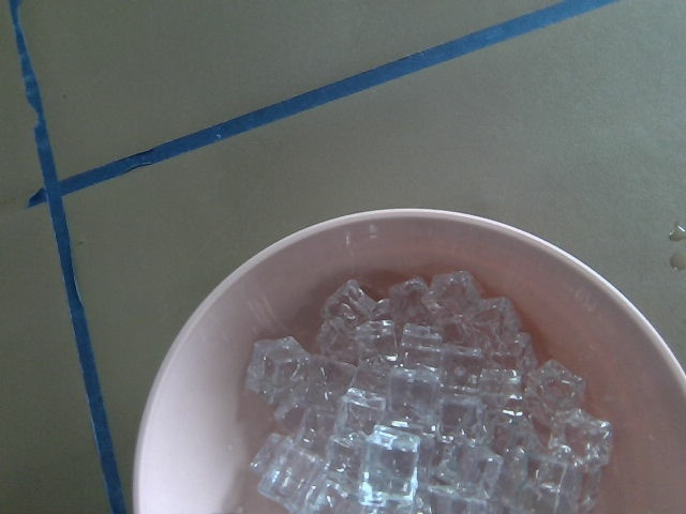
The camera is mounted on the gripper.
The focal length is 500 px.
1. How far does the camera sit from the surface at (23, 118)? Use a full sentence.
The camera sees the surface at (23, 118) at a depth of 32cm.
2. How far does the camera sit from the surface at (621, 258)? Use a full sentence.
The camera sees the surface at (621, 258) at a depth of 26cm.
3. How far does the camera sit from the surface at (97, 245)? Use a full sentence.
The camera sees the surface at (97, 245) at a depth of 31cm.
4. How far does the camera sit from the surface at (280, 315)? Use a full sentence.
The camera sees the surface at (280, 315) at a depth of 23cm.
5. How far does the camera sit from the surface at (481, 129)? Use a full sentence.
The camera sees the surface at (481, 129) at a depth of 28cm.
